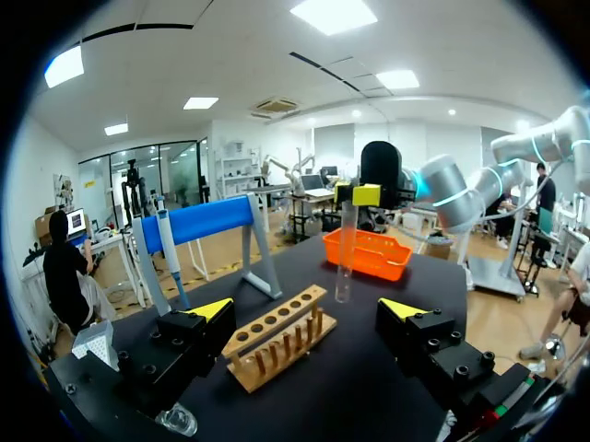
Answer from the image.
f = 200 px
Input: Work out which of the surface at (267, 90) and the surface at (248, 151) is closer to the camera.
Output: the surface at (267, 90)
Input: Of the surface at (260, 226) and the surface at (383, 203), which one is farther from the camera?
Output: the surface at (260, 226)
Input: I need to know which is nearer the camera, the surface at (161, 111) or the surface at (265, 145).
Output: the surface at (161, 111)
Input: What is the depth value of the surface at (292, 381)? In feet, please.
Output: 0.9 ft
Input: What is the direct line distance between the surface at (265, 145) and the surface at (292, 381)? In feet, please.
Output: 18.5 ft
